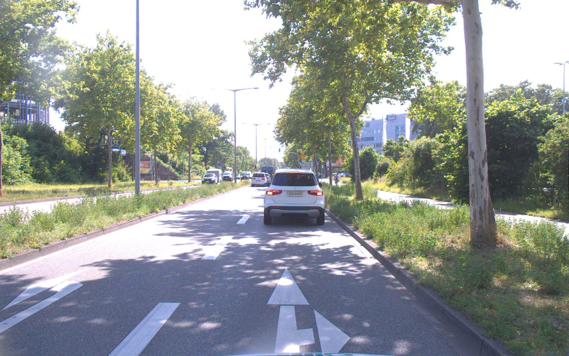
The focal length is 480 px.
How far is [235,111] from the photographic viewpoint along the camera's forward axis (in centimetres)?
5181

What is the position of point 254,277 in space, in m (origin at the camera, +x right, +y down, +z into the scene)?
(-0.51, 1.43, 7.05)

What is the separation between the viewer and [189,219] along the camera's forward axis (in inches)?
630

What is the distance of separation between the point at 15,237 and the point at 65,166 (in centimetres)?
5017

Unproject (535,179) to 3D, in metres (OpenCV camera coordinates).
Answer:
(10.58, 0.16, 20.52)

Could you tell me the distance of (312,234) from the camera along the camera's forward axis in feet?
39.9

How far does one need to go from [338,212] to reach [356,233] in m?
4.70

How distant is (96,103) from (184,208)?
18.6 meters

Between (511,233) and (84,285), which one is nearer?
(84,285)

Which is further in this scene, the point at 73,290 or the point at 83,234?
the point at 83,234

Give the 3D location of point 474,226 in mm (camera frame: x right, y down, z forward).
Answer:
(3707, 983, 9551)

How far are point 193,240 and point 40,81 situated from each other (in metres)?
15.8

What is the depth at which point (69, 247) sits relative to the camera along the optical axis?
9620 mm

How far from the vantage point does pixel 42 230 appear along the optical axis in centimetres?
979

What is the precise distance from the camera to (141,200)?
15845mm

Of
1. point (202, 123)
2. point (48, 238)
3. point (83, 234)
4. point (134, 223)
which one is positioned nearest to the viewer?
point (48, 238)

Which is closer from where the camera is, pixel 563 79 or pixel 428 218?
pixel 428 218

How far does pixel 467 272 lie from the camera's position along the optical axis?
595 cm

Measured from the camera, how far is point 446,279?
5823mm

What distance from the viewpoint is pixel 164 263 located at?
8090mm

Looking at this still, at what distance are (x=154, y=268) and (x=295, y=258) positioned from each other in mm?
2452

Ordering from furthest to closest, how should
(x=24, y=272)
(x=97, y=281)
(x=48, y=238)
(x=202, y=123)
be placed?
(x=202, y=123) → (x=48, y=238) → (x=24, y=272) → (x=97, y=281)

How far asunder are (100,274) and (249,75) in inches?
742
